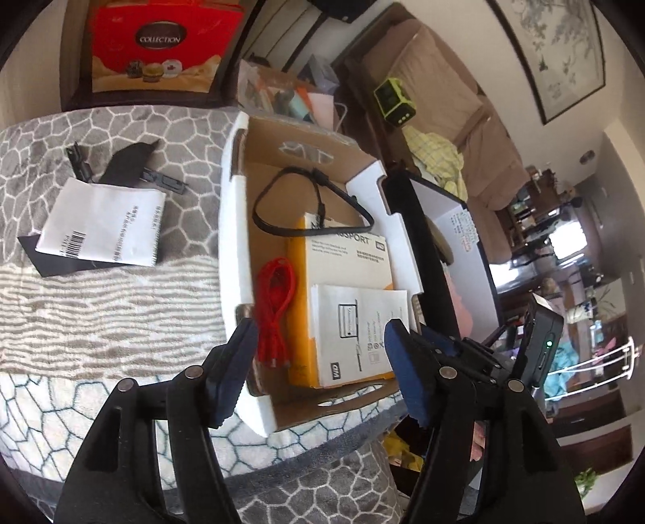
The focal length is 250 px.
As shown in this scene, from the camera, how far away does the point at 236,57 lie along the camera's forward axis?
59.3 centimetres

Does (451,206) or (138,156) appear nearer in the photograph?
(138,156)

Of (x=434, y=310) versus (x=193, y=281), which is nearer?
(x=193, y=281)

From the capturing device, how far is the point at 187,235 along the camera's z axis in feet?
0.622

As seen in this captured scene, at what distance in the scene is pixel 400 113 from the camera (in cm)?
53.8

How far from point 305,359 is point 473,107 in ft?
4.249

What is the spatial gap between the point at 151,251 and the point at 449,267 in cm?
62.9

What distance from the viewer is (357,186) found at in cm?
30.7

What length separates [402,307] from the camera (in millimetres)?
228

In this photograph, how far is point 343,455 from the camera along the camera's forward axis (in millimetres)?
185

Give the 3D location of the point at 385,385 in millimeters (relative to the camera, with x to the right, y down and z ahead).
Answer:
(56, 107, 189)

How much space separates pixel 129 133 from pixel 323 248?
9.27 inches

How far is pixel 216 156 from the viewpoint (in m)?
0.229

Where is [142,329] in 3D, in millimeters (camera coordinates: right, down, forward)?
(-131, 51, 144)

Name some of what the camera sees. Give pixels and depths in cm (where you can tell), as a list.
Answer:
- yellow WD Passport box [347, 250]: 22.2 cm
- white leaflet [355, 331]: 18.8 cm
- blanket [101, 323]
- white paper [105, 222]
- red cable [276, 310]
- open cardboard box [236, 226]: 14.8 cm

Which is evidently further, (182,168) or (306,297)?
(182,168)

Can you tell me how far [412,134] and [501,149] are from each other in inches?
35.54

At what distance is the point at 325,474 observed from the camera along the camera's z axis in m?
0.178
